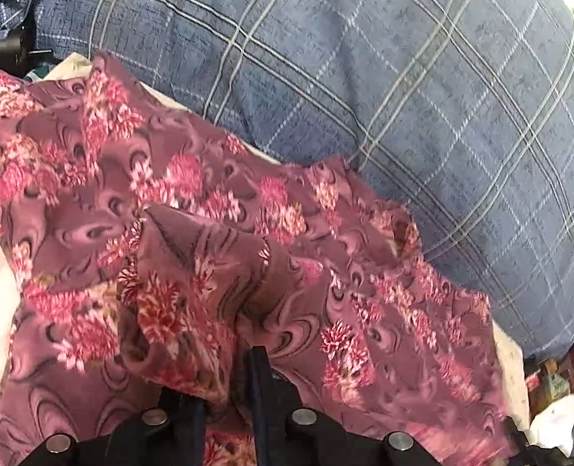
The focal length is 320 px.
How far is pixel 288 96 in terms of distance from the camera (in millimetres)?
249

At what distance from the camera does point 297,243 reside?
0.217m

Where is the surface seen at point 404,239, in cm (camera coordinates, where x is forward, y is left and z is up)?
(29.5, -11.5, -0.3)

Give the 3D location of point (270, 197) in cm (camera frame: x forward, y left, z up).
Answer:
(22.3, 1.1, 2.5)

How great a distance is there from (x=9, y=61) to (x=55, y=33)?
0.175 feet

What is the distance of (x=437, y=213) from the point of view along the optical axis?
0.301 metres

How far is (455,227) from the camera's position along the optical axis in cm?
30.8

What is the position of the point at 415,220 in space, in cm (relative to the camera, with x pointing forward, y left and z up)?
(30.7, -13.3, 1.5)

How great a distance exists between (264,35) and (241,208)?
0.146 meters

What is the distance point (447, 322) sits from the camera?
0.954 feet

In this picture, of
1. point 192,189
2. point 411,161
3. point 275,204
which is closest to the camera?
point 192,189

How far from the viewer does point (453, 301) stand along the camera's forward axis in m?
0.317

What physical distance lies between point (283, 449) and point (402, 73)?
274 millimetres

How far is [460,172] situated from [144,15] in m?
0.315

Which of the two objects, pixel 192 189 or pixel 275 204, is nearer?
pixel 192 189

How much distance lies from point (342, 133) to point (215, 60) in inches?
4.86

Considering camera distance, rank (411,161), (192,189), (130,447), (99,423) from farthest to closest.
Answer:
(411,161)
(192,189)
(99,423)
(130,447)

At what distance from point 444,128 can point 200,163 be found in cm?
21.8

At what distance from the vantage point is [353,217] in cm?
27.1

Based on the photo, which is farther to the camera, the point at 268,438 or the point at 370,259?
the point at 370,259

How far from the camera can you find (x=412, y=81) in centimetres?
23.8

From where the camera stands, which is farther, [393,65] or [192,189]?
[393,65]

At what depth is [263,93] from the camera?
0.247m
